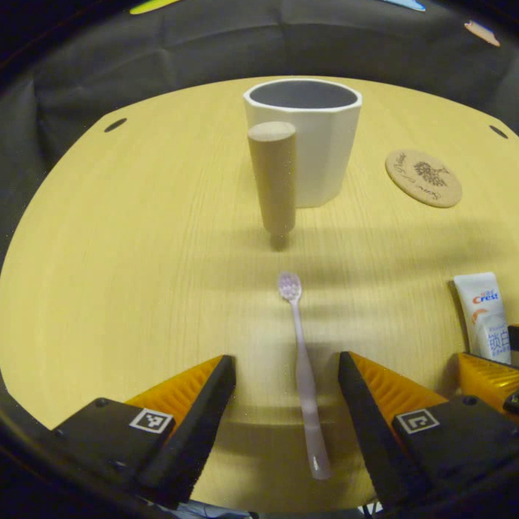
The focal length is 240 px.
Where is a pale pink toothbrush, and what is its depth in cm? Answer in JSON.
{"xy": [304, 368], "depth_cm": 14.2}
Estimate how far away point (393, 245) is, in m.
0.18
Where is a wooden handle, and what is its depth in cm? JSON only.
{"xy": [272, 175], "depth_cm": 11.0}
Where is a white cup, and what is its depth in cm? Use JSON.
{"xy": [309, 135], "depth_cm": 12.6}
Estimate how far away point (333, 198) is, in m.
0.20
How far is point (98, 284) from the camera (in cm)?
17.7
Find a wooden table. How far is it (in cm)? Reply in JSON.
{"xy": [120, 287], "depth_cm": 17.5}
